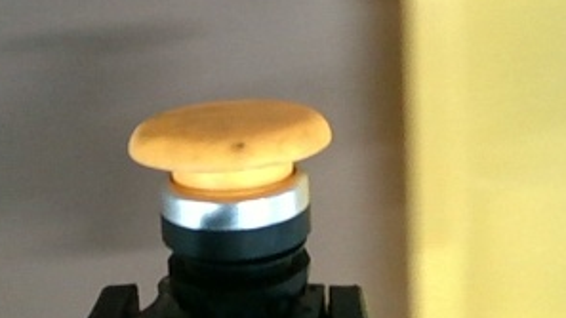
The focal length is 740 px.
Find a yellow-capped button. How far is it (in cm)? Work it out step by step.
Pixel: (235, 145)
Opposite edges: (128, 146), (324, 146)
Apparent span = 324 − 128 = 196 px
Real span ≈ 3.6 cm
Distance = focal length × real span ÷ apparent span = 740 × 3.6 ÷ 196 = 13.6 cm
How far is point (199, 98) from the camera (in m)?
0.241
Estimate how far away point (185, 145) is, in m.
0.131
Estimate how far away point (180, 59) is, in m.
0.236
